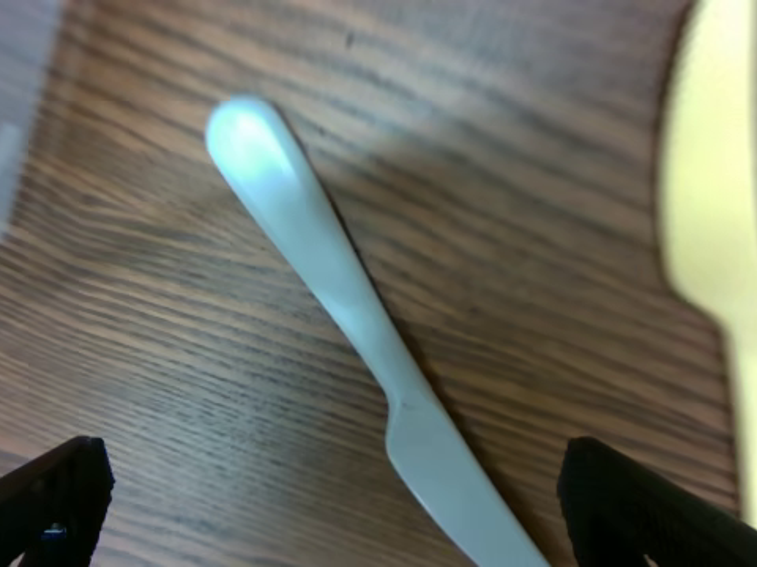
How far should I advance the hand so its fingertips are level with the yellow utensil?
Answer:
around 0.051 meters
quick check: the yellow utensil left or right of the tool tip
Answer:
right
Seen from my wrist camera, is the yellow utensil above or below my line, and how far?
Answer:
0.038 meters up
